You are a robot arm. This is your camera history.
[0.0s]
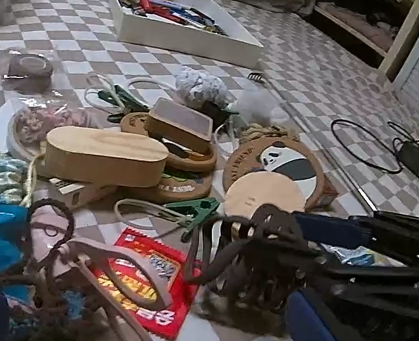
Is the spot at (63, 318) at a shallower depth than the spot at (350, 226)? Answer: yes
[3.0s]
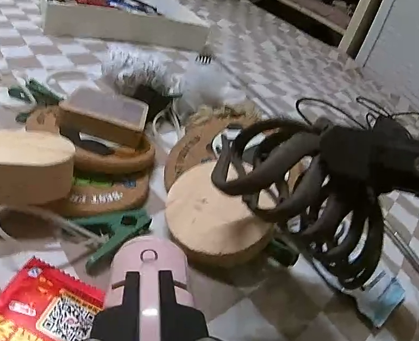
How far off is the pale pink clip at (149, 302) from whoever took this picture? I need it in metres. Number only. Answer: 0.10
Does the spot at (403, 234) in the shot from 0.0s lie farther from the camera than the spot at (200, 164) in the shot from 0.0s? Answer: no
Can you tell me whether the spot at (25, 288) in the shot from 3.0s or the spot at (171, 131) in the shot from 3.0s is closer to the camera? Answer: spot at (25, 288) in the shot from 3.0s
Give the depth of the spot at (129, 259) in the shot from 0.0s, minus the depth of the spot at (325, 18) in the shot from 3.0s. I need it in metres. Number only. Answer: -1.00
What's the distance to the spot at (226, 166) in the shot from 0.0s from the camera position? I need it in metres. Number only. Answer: 0.32
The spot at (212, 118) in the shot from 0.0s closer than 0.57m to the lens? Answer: yes
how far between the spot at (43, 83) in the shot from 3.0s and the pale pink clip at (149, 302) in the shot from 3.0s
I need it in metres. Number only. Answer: 0.27
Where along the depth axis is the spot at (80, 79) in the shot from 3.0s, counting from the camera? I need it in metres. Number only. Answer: 0.32
